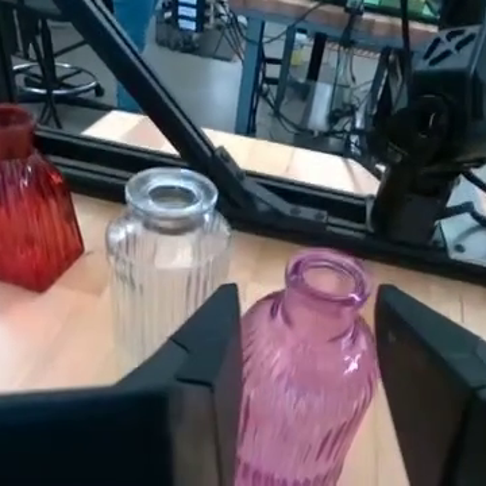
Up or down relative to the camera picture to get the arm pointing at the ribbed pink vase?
down

